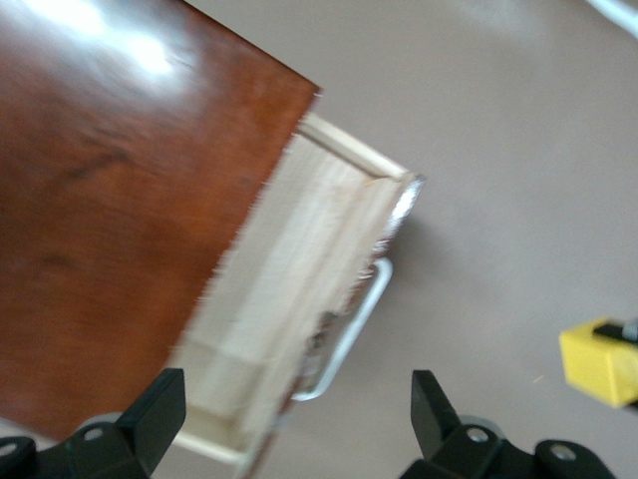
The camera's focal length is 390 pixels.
At what distance from the camera does the point at x=340, y=396 appear? -> 56 centimetres
Which is the more distant of the point at x=493, y=446 and the point at x=598, y=419? -> the point at x=598, y=419
does the camera sit more than 57 centimetres from the point at x=21, y=33 -> no
